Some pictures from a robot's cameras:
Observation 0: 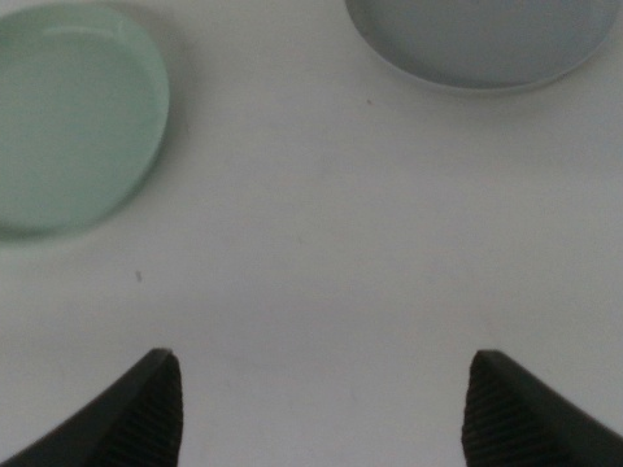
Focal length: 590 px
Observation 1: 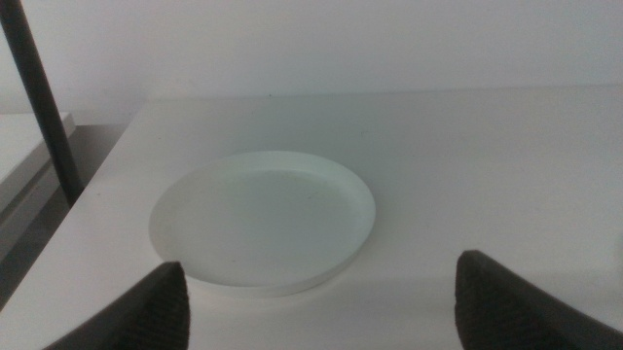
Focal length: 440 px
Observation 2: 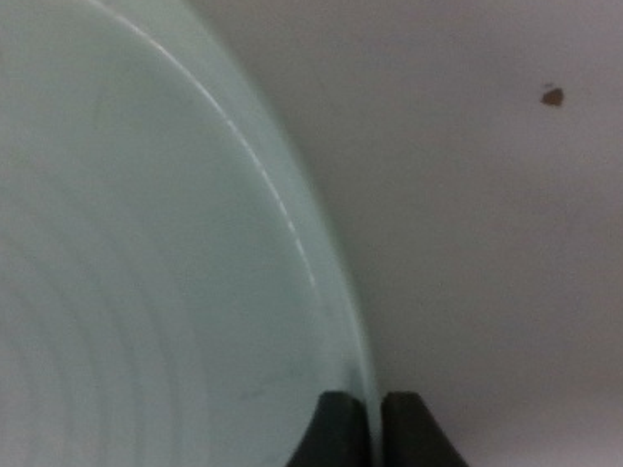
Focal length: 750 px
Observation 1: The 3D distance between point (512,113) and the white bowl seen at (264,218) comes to 14 inches.
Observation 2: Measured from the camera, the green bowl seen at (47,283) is 5 inches away.
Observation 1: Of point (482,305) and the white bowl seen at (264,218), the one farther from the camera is the white bowl seen at (264,218).
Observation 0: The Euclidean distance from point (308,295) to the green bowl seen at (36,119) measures 9 inches.
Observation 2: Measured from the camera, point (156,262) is 5 inches away.
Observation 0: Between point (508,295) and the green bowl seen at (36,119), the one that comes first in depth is point (508,295).
